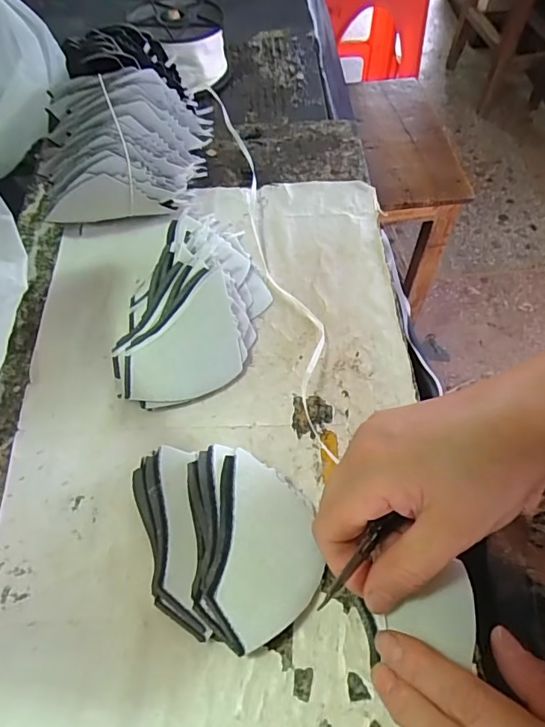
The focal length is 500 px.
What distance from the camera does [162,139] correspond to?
1.248 ft

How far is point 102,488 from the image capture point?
288mm

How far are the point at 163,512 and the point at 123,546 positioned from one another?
0.03 metres

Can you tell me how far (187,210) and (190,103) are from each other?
0.15 metres

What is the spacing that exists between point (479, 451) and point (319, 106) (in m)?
0.41

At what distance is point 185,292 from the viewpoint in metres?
0.32

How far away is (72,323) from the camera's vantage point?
35.1cm

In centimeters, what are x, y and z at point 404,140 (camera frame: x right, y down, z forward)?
(22.7, -38.5, 87.3)

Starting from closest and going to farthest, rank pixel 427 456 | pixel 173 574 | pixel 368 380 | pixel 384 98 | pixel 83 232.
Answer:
1. pixel 427 456
2. pixel 173 574
3. pixel 368 380
4. pixel 83 232
5. pixel 384 98

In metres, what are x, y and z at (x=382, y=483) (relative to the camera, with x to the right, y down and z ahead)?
(0.049, 0.053, 0.219)

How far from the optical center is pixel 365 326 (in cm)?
35.1

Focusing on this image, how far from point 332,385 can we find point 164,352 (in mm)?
110

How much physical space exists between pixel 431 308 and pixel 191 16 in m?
0.99

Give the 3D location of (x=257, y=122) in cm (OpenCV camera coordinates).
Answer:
(-1.4, -23.1, 48.4)

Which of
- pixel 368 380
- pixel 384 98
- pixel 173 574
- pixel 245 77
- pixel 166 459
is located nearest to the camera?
pixel 173 574

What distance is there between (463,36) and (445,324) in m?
1.37

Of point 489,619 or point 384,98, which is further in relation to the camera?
point 384,98

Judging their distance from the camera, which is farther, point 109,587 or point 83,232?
point 83,232

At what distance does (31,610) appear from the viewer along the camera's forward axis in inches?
9.96

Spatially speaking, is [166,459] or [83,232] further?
[83,232]

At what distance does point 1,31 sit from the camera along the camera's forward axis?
0.37m

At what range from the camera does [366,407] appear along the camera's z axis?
0.32 metres

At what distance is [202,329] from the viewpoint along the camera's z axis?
12.36 inches
